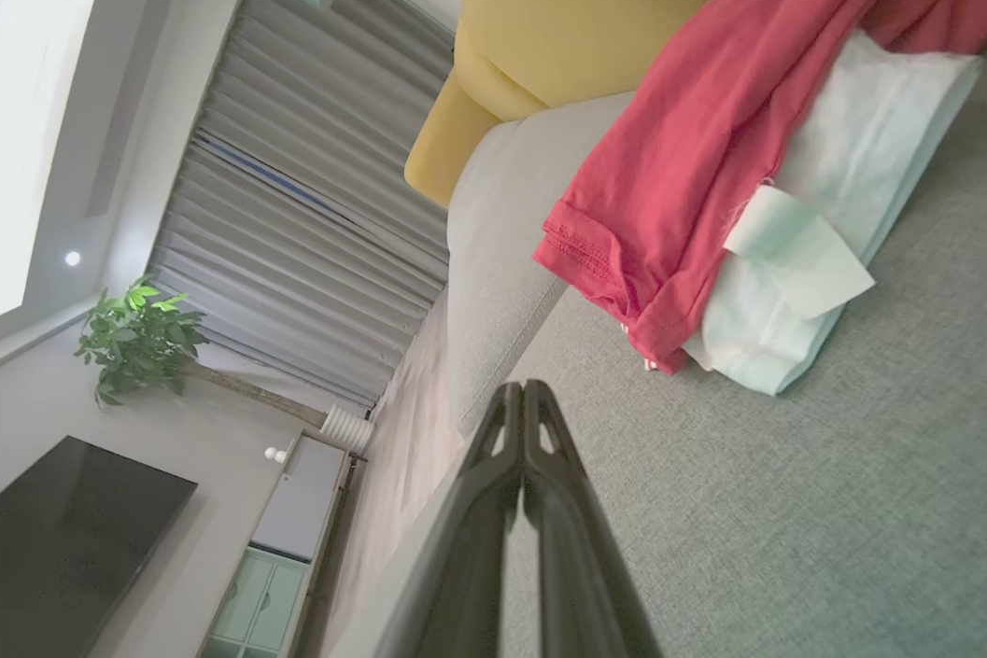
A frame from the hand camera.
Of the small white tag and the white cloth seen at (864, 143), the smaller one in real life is the small white tag.
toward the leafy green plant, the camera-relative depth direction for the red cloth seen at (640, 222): farther
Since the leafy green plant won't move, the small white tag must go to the left in the image to meet it.
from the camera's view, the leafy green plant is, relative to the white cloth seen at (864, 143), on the left.
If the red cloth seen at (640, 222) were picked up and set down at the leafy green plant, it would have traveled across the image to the left.
